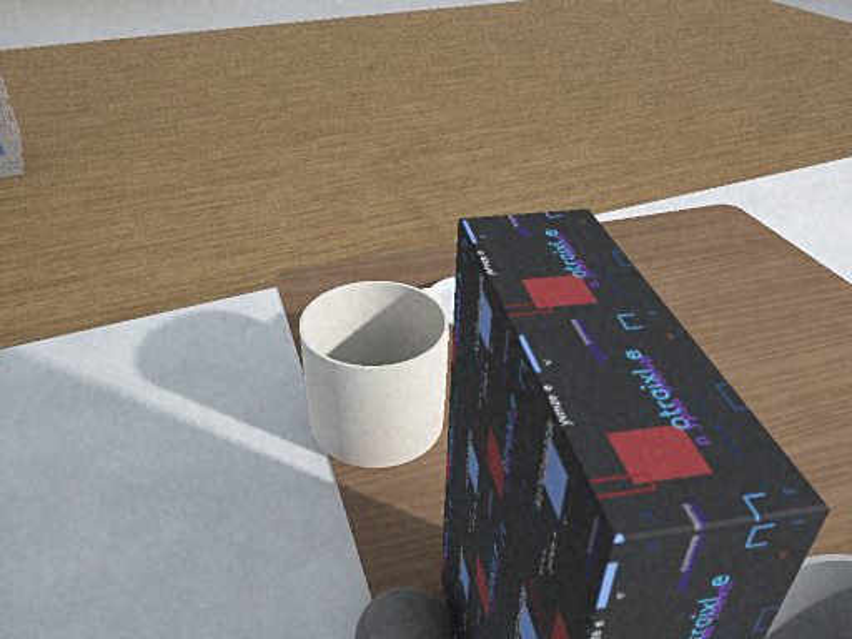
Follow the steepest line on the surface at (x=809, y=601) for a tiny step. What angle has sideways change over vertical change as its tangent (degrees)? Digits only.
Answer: 2
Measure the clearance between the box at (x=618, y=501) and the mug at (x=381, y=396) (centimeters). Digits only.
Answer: 8.1
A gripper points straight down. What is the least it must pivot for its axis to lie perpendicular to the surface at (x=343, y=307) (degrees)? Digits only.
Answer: 90
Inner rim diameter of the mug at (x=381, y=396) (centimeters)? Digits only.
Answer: 8.2
